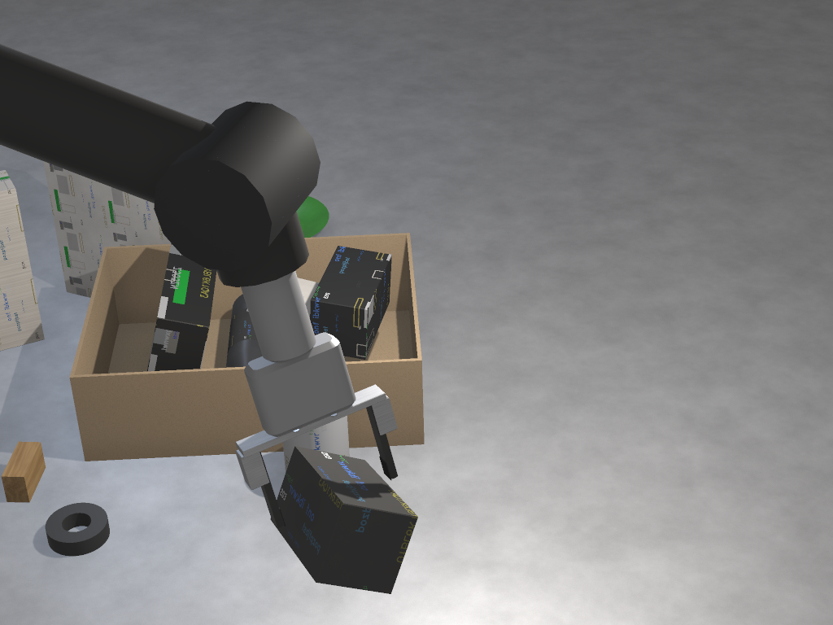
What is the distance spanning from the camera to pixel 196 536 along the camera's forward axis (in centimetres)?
160.8

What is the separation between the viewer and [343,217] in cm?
222.0

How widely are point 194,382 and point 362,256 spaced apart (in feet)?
0.901

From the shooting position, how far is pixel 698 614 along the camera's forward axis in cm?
148.7

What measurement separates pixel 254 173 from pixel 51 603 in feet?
2.158

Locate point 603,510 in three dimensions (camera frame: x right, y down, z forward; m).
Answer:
(0.207, 0.220, 1.628)

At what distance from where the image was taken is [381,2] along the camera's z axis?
9.825 ft

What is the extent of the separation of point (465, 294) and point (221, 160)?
98.3 centimetres

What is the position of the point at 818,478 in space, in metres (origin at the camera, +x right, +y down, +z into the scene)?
(0.457, 0.188, 1.667)

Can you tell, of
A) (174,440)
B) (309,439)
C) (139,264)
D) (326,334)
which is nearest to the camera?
(326,334)

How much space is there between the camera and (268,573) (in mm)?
1556

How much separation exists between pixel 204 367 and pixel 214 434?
185 millimetres

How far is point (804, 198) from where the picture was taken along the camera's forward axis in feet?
7.329

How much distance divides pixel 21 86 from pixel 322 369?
0.321 m

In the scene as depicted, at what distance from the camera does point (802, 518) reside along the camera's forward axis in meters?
1.608

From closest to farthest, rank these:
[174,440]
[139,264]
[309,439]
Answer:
[309,439], [174,440], [139,264]

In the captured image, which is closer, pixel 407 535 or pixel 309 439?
pixel 407 535

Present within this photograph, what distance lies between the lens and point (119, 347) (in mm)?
1926

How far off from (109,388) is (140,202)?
12.96 inches

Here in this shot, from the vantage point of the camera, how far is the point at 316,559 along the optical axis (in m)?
1.198

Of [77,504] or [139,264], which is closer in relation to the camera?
[77,504]

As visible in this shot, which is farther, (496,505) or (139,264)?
(139,264)

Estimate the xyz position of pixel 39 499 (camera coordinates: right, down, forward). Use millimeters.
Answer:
(-429, 212, 1670)
